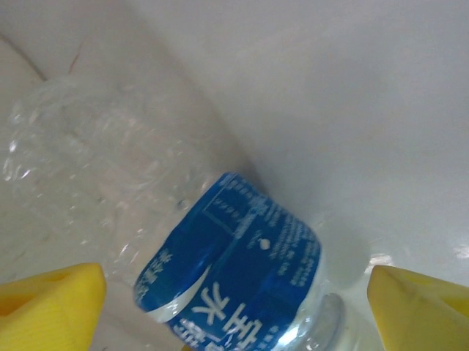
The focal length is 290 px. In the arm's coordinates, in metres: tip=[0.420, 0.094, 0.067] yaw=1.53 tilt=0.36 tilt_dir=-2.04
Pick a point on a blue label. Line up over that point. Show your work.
Blue label: at (234, 271)
Going straight down, the gripper lands at: (237, 278)
Offset right in the picture ≈ 0.002 m
Offset up in the picture ≈ 0.008 m
Picture right, in the arm's axes = (cos(yaw), sin(yaw)) = (cos(1.53), sin(1.53)) = (0.041, 0.999)
Picture up, in the arm's axes = (-sin(yaw), cos(yaw)) = (-0.999, 0.041)
Move = offset right × picture right + offset up × picture up = 0.002 × (0.041, 0.999) + 0.008 × (-0.999, 0.041) = (-0.008, 0.002) m
Target = tip + move = (0.420, 0.094) + (-0.008, 0.002) = (0.412, 0.096) m
Length of the move = √((-0.008)² + 0.002²) = 0.008 m
Lined up to begin with (within 0.02 m)? 0.008 < 0.02, so yes
